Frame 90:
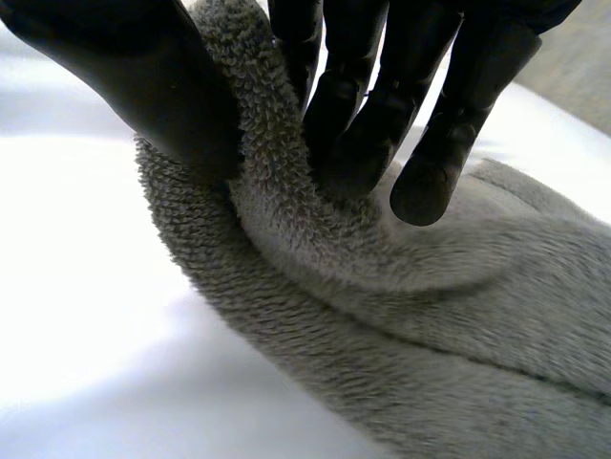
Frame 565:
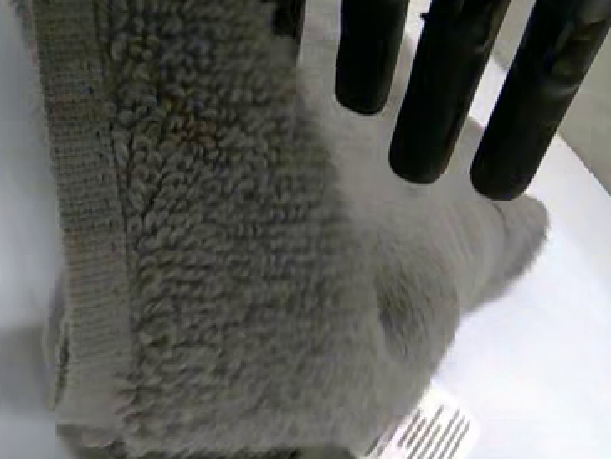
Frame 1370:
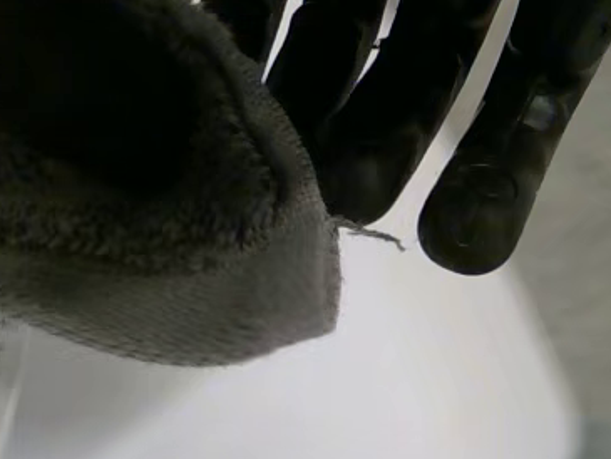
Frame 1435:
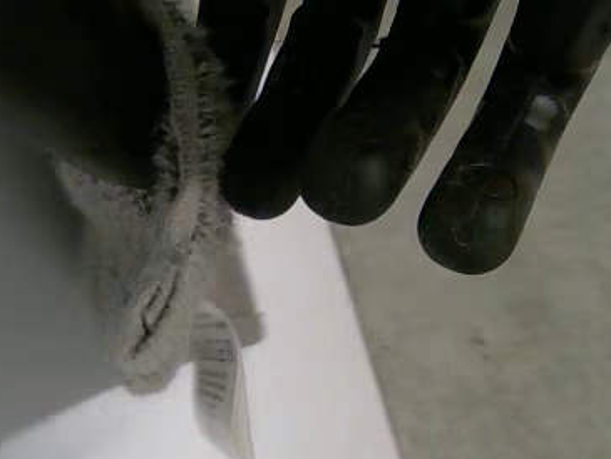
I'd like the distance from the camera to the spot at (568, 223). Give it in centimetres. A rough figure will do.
58 centimeters

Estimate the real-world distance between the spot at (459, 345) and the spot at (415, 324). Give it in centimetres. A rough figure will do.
5 centimeters

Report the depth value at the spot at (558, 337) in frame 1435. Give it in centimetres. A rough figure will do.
59 centimeters

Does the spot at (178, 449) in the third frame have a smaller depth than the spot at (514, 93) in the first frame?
Yes

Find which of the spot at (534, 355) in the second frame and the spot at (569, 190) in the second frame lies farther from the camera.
The spot at (569, 190) in the second frame

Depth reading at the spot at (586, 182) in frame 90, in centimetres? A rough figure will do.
47 centimeters

